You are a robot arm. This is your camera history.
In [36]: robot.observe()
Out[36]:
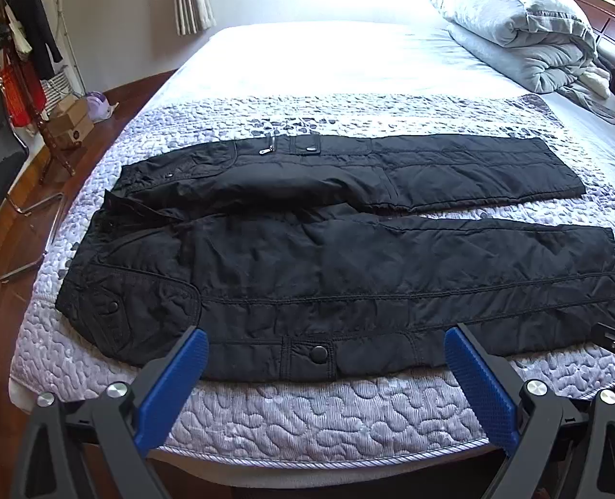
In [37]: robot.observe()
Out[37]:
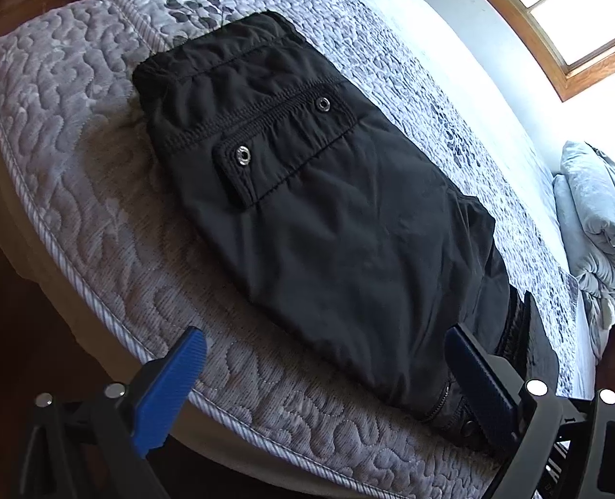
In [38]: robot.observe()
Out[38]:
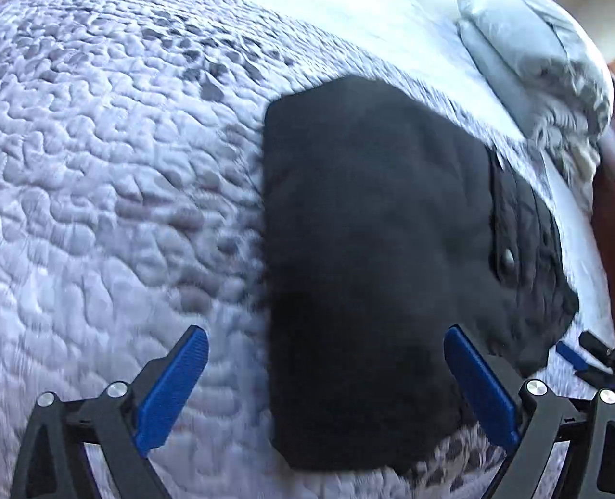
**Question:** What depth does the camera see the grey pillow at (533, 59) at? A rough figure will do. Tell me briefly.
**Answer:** The grey pillow at (533, 59) sits 54 cm from the camera.

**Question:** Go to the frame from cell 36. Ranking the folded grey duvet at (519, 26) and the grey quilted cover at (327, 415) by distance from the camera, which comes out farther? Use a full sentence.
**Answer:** Comparing the folded grey duvet at (519, 26) with the grey quilted cover at (327, 415), the object at greater depth is the folded grey duvet.

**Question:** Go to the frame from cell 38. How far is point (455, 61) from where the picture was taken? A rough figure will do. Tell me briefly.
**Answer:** The depth of point (455, 61) is 66 cm.

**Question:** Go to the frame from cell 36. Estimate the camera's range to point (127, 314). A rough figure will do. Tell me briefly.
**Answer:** In camera coordinates, point (127, 314) has a depth of 29 cm.

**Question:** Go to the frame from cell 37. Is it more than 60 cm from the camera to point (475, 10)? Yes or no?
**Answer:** Yes.

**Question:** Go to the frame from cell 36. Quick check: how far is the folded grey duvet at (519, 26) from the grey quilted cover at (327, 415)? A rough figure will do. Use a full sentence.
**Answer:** The vector from the folded grey duvet at (519, 26) to the grey quilted cover at (327, 415) has a length of 130 cm.

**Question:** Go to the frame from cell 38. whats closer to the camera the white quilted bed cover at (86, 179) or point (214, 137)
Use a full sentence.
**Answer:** The nearer to the camera, of the white quilted bed cover at (86, 179) and point (214, 137), is the white quilted bed cover at (86, 179).

